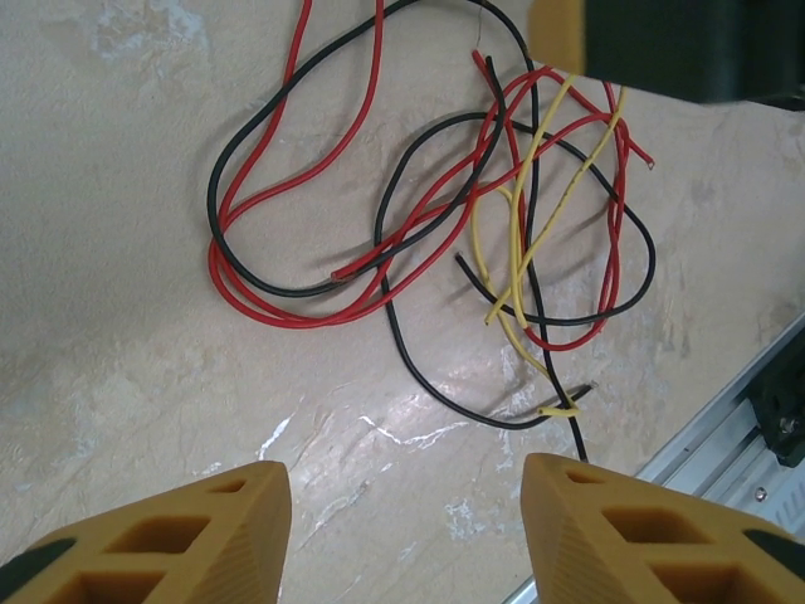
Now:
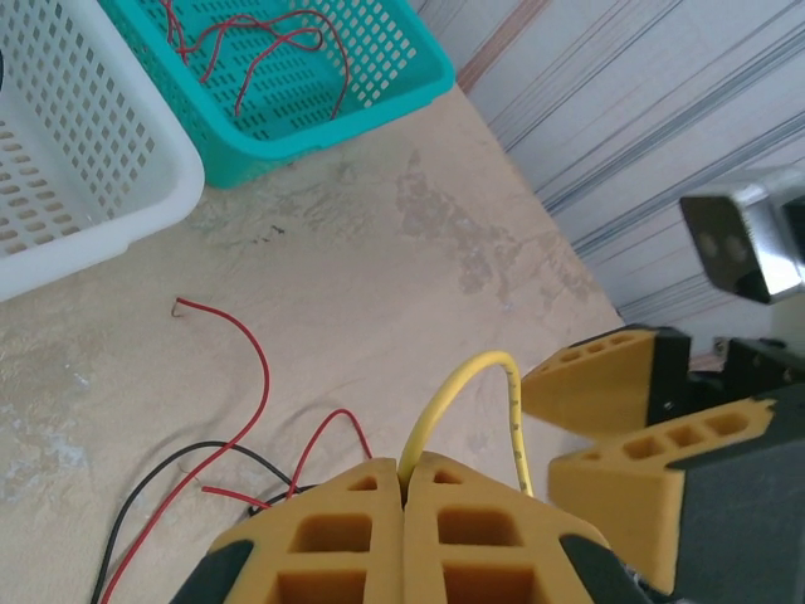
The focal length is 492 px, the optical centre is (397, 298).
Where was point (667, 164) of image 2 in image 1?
out of view
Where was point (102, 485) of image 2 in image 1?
[226, 79]
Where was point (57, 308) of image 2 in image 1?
out of view
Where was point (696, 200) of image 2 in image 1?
moved
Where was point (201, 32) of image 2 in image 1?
out of view
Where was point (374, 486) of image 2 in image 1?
on the gripper
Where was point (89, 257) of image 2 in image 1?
out of view
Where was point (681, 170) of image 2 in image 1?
out of view
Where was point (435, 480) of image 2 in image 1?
on the gripper
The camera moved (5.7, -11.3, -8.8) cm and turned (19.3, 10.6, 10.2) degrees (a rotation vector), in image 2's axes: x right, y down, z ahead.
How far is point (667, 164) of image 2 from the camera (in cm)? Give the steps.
Same point in image 1: out of view, so can't triangulate
Depth by eye ≈ 59.8 cm
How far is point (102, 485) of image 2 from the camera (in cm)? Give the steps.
Same point in image 1: (226, 79)
Lens distortion: small
Without the rotation = (226, 79) rotated by (-19.3, -10.6, -10.2) degrees = (111, 288)
Shift in y = 288 − 485 = -197 px
Pixels from centre = 288 − 298 = -10 px
Depth = (focal length × move down − pixels from centre × move ahead) / shift = (492 × (-11.3) − (-10) × (-8.8)) / (-197) = (-5559.6 − 88) / (-197) = -5647.6 / (-197) = 28.7 cm
